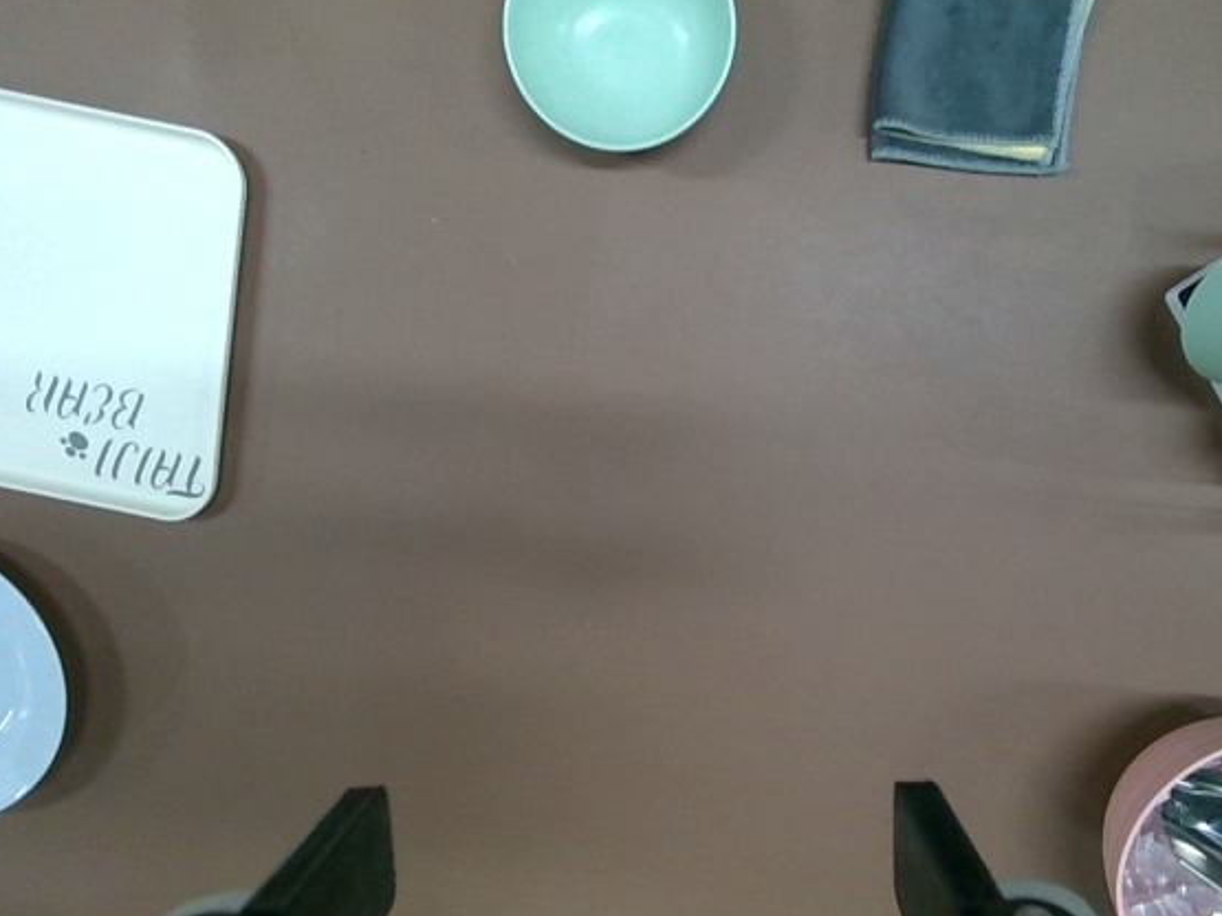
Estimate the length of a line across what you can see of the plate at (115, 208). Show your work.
Real span ≈ 26.6 cm
Opposite edges: (84, 502), (121, 114)
Span in pixels = √((121 - 84)² + (502 - 114)²) = 390 px
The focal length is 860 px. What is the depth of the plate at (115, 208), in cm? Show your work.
Distance = focal length · real span / span in pixels = 860 · 26.6 / 390 = 58.7 cm
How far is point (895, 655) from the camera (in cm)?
59.6
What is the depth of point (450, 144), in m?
0.552
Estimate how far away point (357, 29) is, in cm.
54.3
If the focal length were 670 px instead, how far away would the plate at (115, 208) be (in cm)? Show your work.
Distance = focal length · real span / span in pixels = 670 · 26.6 / 390 = 45.7 cm
